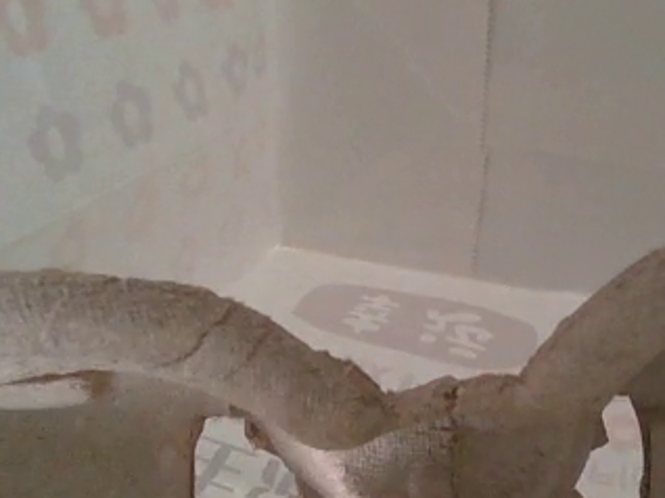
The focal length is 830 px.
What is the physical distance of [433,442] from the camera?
3.28 inches

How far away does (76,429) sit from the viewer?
0.359ft

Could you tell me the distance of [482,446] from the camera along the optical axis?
0.08 m

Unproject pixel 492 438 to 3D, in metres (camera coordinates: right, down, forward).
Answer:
(0.017, 0.020, 0.084)

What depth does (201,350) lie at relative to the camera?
8.4 cm

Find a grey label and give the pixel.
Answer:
(404, 327)

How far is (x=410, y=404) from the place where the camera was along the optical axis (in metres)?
0.09

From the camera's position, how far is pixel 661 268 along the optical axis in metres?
0.08

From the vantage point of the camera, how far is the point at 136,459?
110mm

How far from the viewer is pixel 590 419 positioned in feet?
0.28

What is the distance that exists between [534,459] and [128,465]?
0.06m

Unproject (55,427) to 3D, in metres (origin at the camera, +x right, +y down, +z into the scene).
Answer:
(-0.035, 0.023, 0.110)
